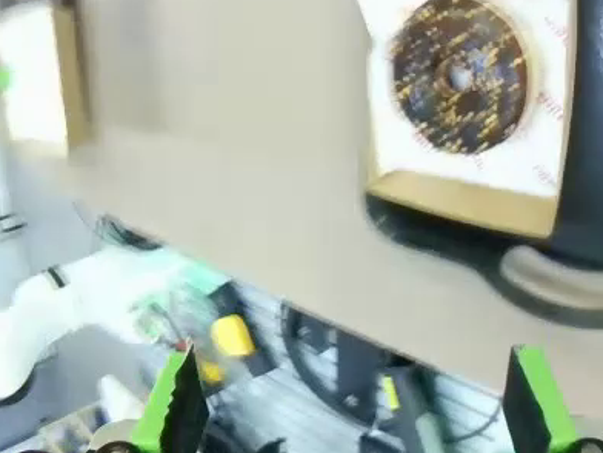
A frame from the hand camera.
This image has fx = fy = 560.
Question: is the point at (113, 59) behind the point at (49, 238) depth-wise
Write 1 for yes and 0 for no.
Answer: 0

Question: How far is the point at (271, 384) from where the picture was taken?
Answer: roughly 850mm

Question: In terms of depth, which comes first from the camera: the point at (131, 48) or the point at (411, 350)?
Answer: the point at (411, 350)

